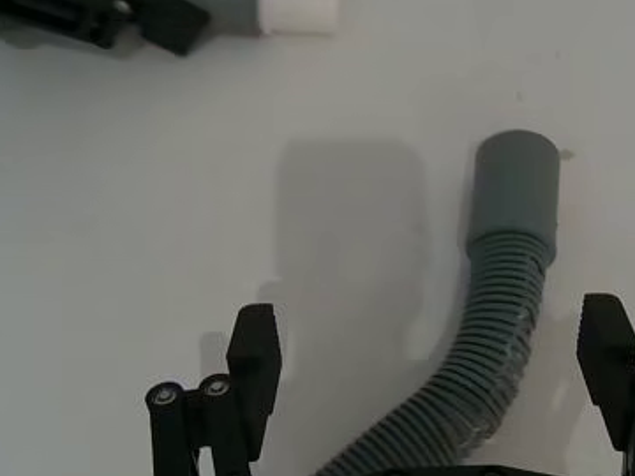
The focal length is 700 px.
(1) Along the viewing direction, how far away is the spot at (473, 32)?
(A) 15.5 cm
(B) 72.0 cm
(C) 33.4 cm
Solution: C
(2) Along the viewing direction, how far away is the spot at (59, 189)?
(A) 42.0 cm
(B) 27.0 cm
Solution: B
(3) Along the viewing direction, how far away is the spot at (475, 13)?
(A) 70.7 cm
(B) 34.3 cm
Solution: B
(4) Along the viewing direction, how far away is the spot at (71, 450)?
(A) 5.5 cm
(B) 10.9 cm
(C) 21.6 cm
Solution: C
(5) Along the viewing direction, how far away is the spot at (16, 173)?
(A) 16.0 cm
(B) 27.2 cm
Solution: B
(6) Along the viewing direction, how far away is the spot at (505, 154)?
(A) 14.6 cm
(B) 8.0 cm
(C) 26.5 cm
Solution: C
